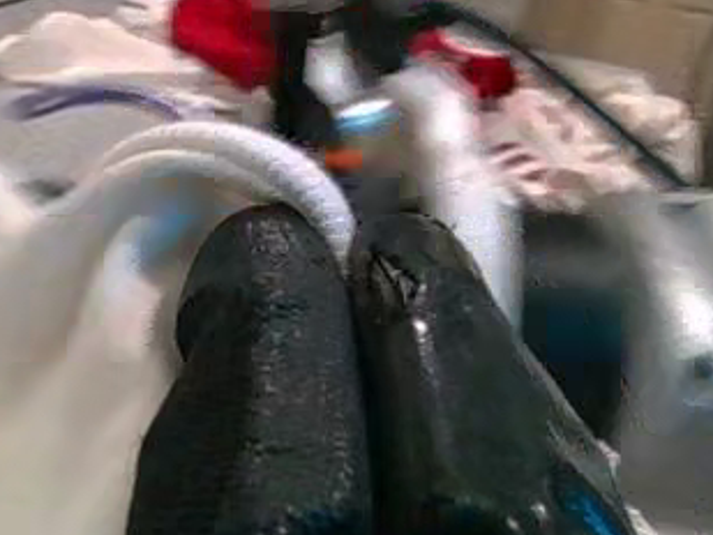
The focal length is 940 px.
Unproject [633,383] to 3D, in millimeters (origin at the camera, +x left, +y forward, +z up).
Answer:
(-49, 176, -20)

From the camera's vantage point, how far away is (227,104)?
73.7cm

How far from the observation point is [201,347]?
0.229 ft

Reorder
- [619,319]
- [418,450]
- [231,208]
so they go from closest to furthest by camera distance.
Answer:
[418,450] < [231,208] < [619,319]

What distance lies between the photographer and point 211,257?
0.08m

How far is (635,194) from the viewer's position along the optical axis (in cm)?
19.7

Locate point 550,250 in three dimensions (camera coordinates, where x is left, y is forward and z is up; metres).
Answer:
(-0.037, 0.187, 0.004)

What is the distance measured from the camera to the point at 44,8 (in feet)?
3.04

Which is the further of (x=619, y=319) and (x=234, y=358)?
(x=619, y=319)

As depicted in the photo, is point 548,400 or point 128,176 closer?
point 548,400

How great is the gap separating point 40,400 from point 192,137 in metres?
0.04

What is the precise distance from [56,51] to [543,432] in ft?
2.45

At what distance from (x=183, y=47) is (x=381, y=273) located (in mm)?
748

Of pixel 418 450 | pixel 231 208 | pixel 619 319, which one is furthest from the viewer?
pixel 619 319

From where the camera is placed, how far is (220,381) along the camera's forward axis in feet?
0.21

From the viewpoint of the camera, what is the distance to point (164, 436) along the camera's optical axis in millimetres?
64

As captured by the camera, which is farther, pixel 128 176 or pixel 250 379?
pixel 128 176

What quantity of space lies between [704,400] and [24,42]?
691 millimetres

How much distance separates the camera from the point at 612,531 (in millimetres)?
65

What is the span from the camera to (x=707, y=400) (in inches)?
6.47

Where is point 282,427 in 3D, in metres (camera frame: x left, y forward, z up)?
(0.005, 0.062, -0.010)

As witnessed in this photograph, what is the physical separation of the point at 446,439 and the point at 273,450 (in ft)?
0.04

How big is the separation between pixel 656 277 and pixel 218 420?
5.22 inches
